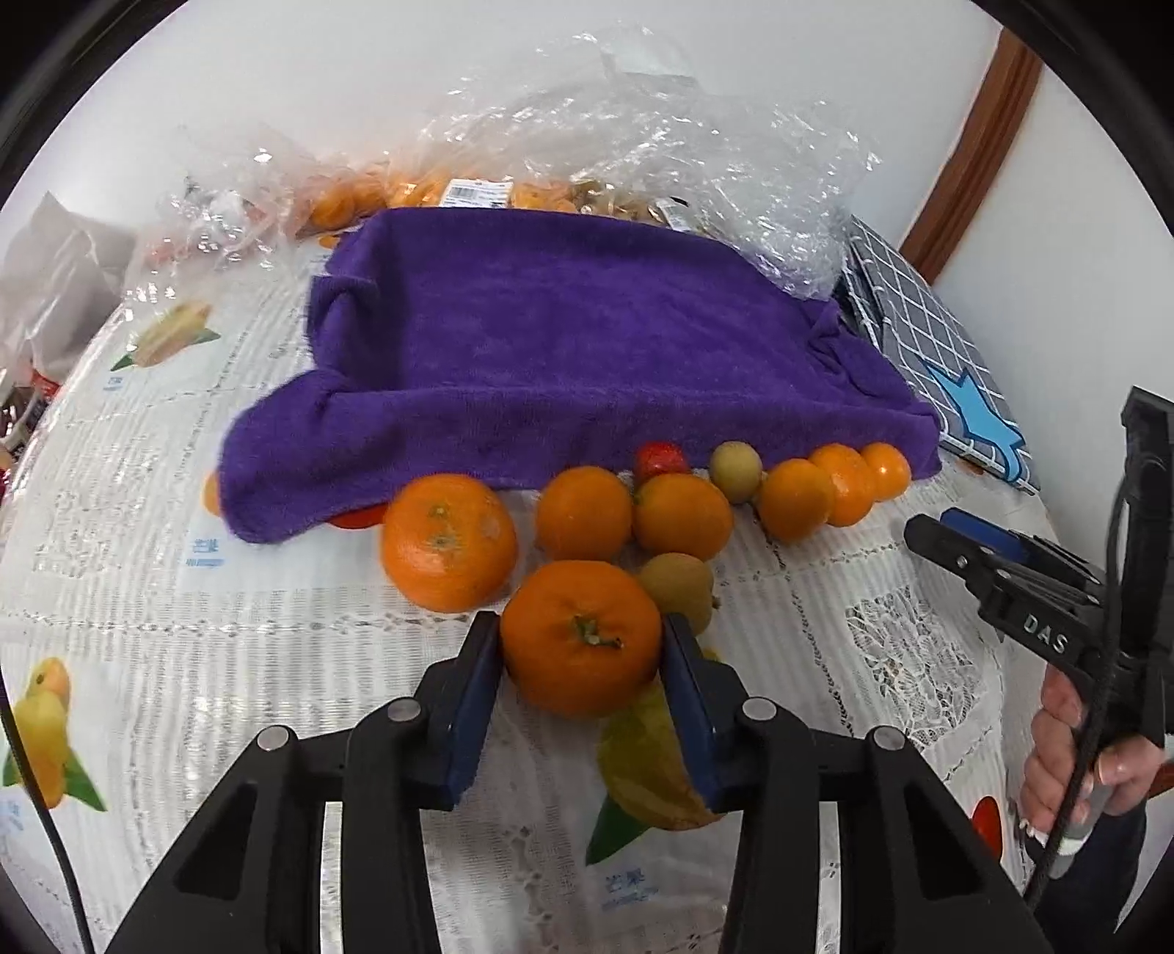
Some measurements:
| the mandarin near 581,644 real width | 39 mm. |
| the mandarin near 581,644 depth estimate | 98 mm. |
